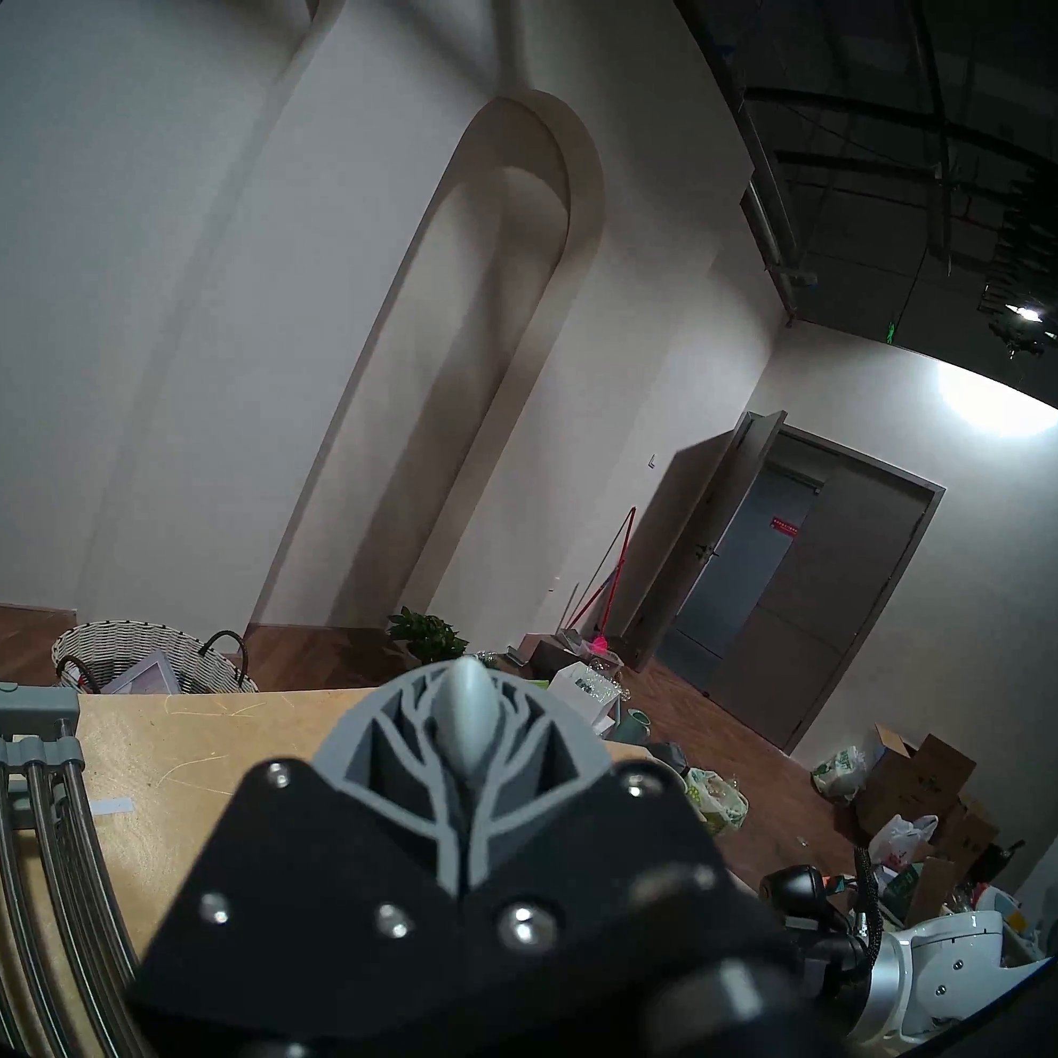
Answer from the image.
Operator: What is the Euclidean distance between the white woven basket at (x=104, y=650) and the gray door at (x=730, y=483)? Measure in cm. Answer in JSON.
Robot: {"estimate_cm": 412.6}
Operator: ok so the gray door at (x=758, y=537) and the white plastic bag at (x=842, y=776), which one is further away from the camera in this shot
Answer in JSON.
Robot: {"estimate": "gray door"}
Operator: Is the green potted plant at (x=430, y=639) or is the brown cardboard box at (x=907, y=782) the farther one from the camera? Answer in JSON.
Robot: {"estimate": "brown cardboard box"}
